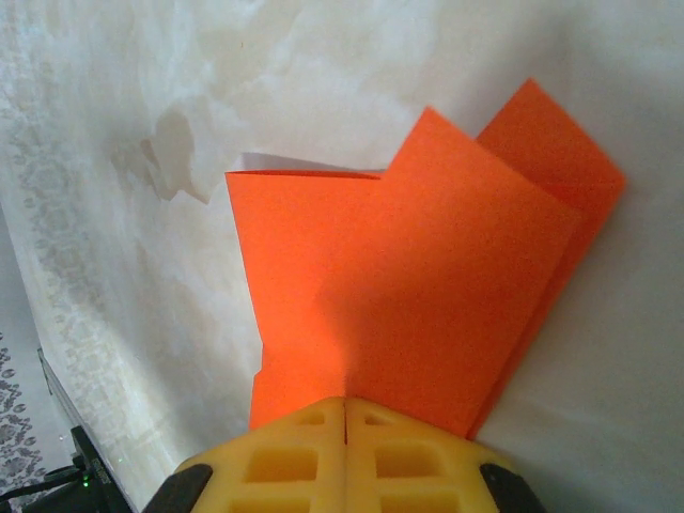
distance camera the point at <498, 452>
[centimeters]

Looks like 6.8 cm.

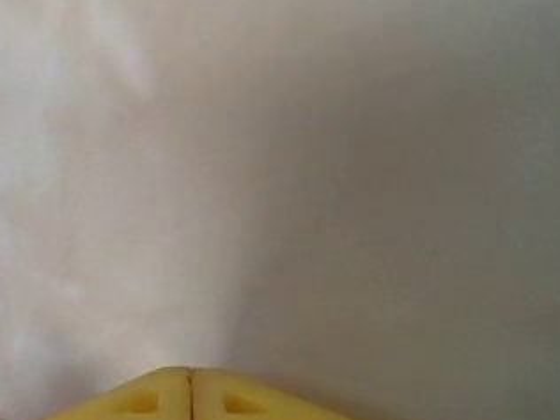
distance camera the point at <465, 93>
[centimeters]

Looks like 7.3 cm.

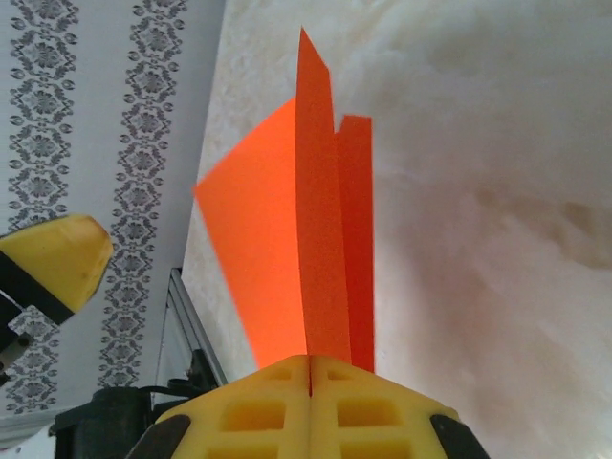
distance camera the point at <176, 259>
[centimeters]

Looks like 67.2 cm.

